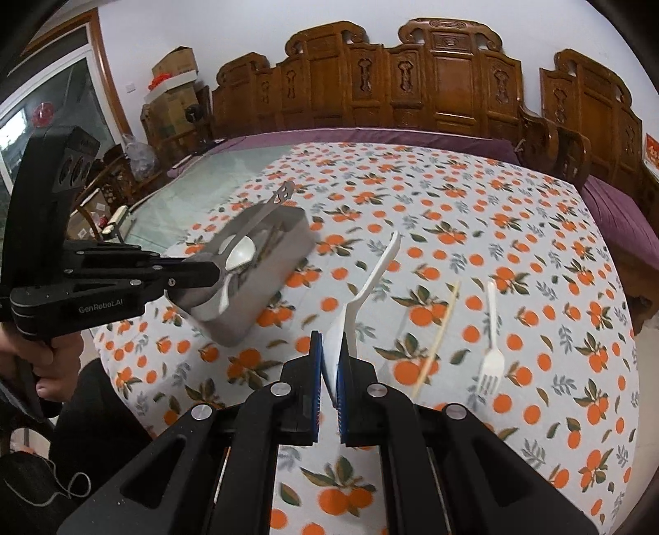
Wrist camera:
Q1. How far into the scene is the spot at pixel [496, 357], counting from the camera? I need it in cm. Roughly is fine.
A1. 19

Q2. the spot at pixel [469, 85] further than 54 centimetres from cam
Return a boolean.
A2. True

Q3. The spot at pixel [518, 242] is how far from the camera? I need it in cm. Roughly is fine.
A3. 30

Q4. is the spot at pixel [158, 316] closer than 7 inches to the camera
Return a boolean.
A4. False

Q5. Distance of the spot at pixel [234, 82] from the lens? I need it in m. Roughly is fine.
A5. 1.36

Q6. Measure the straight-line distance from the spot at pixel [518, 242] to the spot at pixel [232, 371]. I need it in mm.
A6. 429

